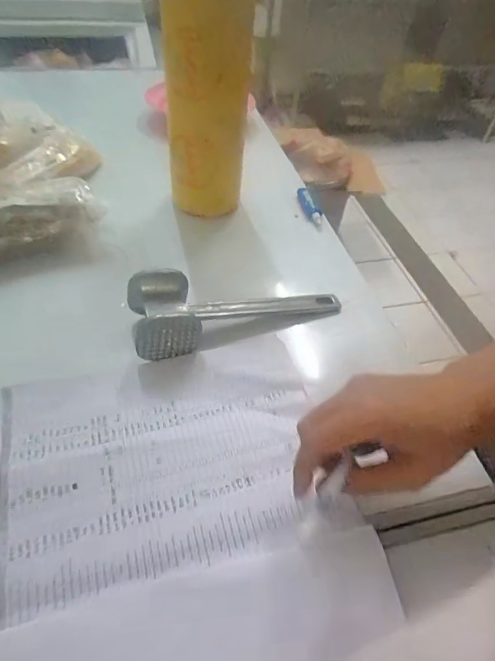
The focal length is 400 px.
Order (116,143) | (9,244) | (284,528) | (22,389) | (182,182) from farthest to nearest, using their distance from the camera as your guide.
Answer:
1. (116,143)
2. (182,182)
3. (9,244)
4. (22,389)
5. (284,528)

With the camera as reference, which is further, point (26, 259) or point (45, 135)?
point (45, 135)

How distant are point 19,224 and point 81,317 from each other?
166 millimetres

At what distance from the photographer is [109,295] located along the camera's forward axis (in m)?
0.58

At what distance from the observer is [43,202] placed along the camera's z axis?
18.59 inches

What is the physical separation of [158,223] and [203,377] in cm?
29.5

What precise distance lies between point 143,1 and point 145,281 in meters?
2.05

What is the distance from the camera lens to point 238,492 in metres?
0.32

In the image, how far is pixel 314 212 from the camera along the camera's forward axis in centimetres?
59.2

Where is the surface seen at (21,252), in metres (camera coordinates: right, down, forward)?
(-0.268, -0.093, 0.473)

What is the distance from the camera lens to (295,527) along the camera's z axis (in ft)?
1.00

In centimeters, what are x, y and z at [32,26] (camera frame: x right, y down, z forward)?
(-90.8, -128.4, 168.5)

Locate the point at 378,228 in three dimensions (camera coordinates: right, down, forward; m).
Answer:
(0.615, -0.479, 1.867)

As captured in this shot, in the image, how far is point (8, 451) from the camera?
0.32 meters

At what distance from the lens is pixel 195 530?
0.30 m

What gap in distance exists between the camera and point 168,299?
408 millimetres

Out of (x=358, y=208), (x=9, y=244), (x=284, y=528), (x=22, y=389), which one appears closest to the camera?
(x=284, y=528)

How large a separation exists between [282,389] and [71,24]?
6.624 ft

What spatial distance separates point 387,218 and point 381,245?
0.417ft

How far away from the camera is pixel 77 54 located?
1.87m

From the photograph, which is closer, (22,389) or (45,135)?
(22,389)

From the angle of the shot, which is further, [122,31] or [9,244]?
[122,31]

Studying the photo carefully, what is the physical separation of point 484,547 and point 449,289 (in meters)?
1.93
